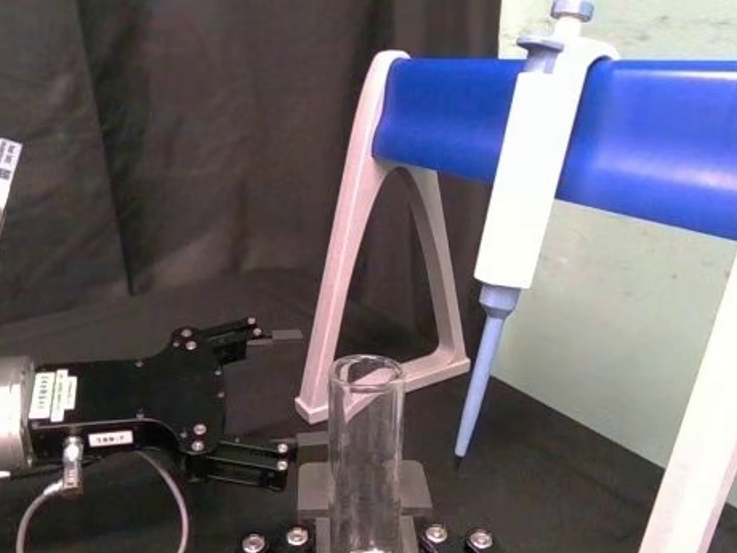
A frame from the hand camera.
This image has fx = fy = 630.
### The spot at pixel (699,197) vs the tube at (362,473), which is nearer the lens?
Of the spot at pixel (699,197) and the tube at (362,473), nearest the camera position is the tube at (362,473).

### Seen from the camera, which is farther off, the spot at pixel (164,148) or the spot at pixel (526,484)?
Of the spot at pixel (164,148) and the spot at pixel (526,484), the camera is farther from the spot at pixel (164,148).

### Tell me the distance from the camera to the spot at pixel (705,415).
The spot at pixel (705,415) is at a depth of 261 millimetres.

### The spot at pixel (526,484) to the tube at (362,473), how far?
The spot at pixel (526,484) and the tube at (362,473) sit about 332 millimetres from each other.

